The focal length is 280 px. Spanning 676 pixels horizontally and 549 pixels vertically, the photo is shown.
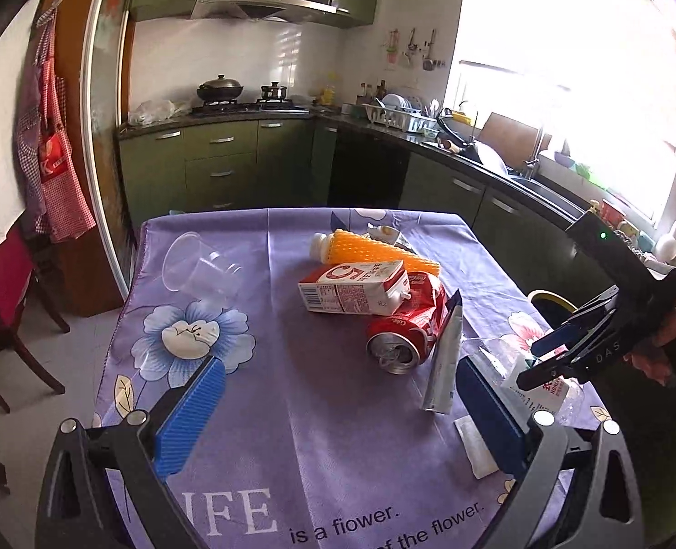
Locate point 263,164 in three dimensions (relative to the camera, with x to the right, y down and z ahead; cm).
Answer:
(-48.7, -72.1, 168.9)

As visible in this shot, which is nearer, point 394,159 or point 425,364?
point 425,364

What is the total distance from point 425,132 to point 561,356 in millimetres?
1553

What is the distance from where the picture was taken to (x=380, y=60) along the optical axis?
5.478 feet

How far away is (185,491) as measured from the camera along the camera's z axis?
0.144 metres

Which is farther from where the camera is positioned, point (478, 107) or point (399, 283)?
point (478, 107)

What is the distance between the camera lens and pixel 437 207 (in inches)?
43.17

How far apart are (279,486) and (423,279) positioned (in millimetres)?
249

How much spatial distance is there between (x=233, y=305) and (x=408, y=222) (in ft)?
1.200

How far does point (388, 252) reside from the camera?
1.103 feet

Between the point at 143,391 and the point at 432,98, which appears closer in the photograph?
the point at 143,391

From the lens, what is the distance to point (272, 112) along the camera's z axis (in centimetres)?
151.4

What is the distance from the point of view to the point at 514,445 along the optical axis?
5.9 centimetres

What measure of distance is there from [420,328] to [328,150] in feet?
5.361

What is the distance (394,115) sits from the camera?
142.4 cm

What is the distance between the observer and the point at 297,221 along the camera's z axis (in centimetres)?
47.6

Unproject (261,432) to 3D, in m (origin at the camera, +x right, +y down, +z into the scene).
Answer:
(-0.064, 0.132, 0.202)
